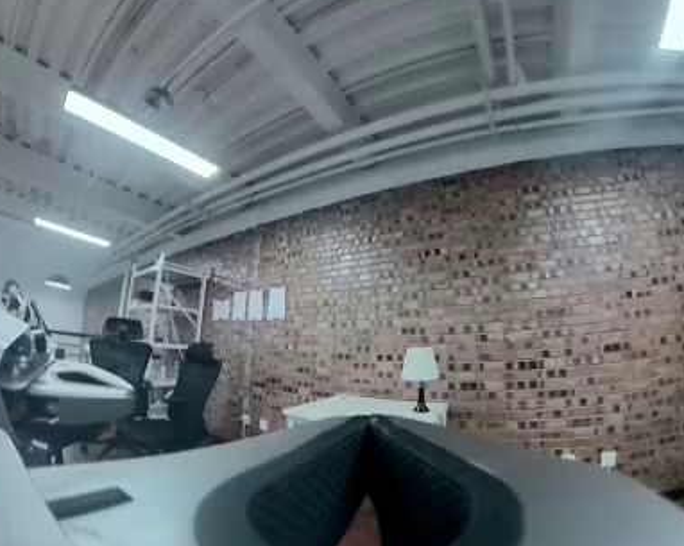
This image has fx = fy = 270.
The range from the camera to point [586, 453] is 1.0 m.
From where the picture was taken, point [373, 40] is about 1.4 m away.
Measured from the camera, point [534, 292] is 1.4 m away.
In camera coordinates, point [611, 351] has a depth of 1.0 m.
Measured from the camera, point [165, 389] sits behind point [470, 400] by 1.4 m.
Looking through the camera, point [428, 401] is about 1.5 m away.
